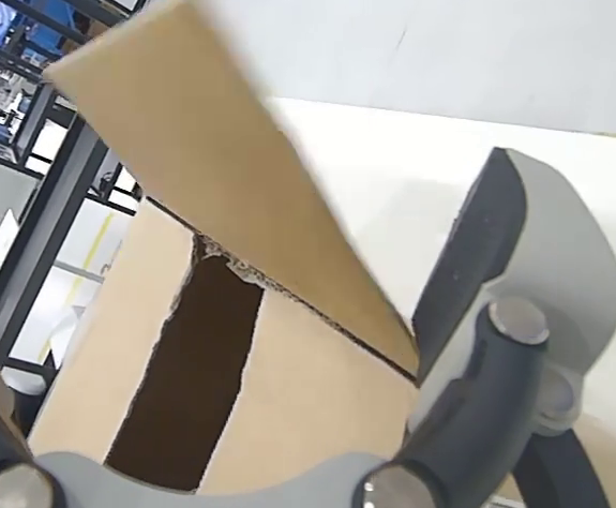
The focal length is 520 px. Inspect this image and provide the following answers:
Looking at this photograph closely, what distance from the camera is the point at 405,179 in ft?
1.369

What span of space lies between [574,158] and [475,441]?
0.280 m

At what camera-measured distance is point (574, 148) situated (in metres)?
0.310

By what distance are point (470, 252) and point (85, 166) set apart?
817mm

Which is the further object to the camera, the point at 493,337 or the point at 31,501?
the point at 493,337

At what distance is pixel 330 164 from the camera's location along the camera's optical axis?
497mm

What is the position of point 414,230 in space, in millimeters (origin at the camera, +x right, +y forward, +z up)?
(73, 395, 12)

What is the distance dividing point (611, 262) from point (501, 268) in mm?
18

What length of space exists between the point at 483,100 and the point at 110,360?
1082 millimetres

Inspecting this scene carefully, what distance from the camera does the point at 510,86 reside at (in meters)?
1.146

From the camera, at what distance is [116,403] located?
0.308 meters

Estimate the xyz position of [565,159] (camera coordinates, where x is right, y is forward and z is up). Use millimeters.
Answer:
(146, 312, 51)

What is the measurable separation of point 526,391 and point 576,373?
17mm

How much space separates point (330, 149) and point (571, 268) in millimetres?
430

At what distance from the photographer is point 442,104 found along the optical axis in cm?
128.1

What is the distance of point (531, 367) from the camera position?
77 mm

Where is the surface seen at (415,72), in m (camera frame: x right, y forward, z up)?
(0.287, 1.390, 0.466)

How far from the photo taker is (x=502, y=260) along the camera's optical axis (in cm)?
8.4

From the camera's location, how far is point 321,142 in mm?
518
